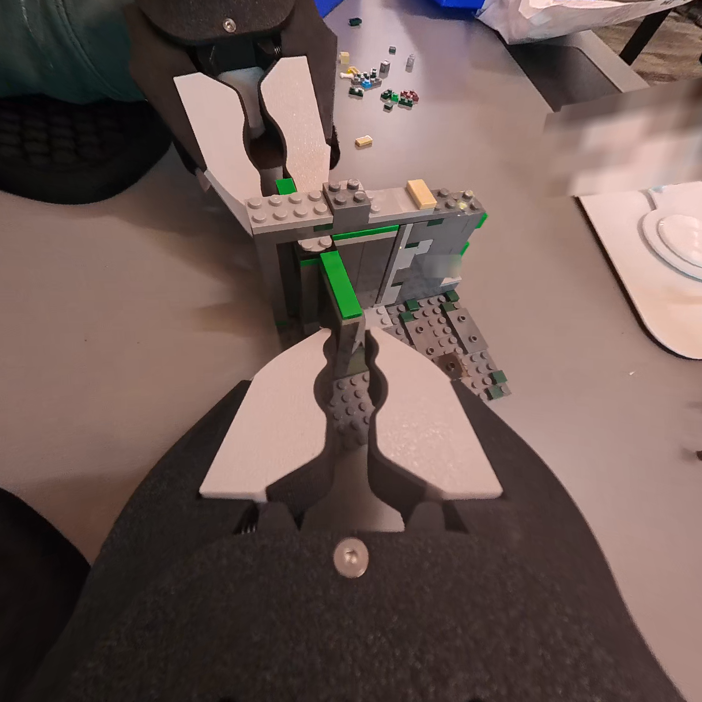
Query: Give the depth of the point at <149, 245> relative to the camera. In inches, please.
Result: Looks like 8.2 in.
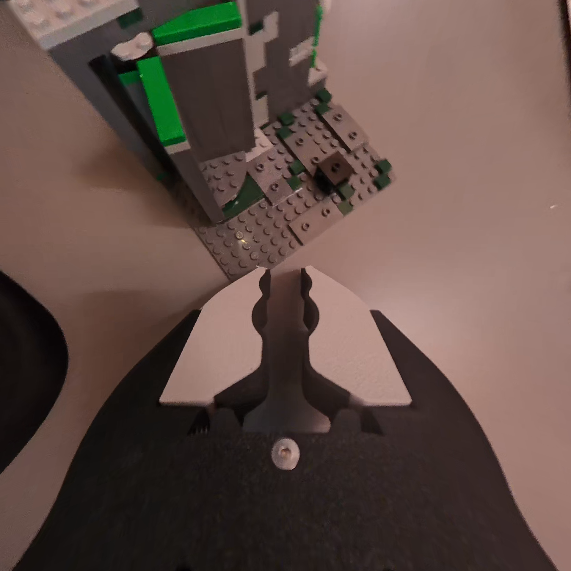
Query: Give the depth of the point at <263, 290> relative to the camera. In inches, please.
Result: Looks like 4.5 in.
